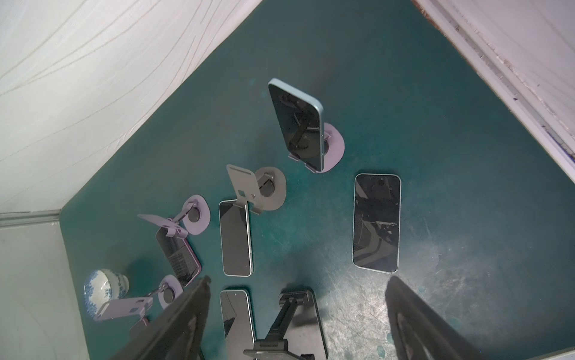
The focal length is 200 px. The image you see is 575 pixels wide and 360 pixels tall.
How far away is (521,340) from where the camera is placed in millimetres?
267

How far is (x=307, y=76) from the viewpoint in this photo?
404 mm

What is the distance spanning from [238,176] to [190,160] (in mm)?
234

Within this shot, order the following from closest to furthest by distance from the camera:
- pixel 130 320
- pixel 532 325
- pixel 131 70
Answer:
pixel 532 325
pixel 131 70
pixel 130 320

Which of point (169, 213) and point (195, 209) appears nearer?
point (195, 209)

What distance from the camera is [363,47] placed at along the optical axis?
14.48 inches

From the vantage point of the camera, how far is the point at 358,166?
0.357m

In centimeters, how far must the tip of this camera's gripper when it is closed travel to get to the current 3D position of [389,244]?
28.5

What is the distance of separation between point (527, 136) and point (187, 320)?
42.9 cm

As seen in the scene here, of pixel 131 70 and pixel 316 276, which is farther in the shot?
pixel 131 70

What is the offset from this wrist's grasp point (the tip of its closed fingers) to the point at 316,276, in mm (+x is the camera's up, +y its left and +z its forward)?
(-123, -40, 276)

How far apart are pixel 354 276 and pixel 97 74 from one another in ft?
2.157

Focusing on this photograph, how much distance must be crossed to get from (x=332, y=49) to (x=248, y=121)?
219 millimetres

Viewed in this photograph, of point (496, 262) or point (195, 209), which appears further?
point (195, 209)

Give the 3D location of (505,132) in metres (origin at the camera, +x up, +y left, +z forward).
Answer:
(0.057, -0.302, 0.288)

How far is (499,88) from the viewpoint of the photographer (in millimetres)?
296

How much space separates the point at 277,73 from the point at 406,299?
437 mm

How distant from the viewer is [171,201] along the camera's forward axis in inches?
20.45

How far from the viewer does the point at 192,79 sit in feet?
1.716

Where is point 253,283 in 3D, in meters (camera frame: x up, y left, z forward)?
(-0.209, 0.085, 0.418)

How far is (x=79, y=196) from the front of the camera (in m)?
0.677

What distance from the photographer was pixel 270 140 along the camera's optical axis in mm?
426

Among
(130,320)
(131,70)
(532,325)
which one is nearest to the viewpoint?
(532,325)

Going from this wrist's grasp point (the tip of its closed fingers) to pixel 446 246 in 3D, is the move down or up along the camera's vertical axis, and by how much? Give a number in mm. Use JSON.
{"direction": "down", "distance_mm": 49}

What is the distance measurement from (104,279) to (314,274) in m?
0.543

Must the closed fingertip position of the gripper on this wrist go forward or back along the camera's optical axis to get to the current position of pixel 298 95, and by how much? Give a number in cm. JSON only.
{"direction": "forward", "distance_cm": 11.6}

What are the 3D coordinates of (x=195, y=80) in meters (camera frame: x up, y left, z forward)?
(0.228, 0.256, 0.519)
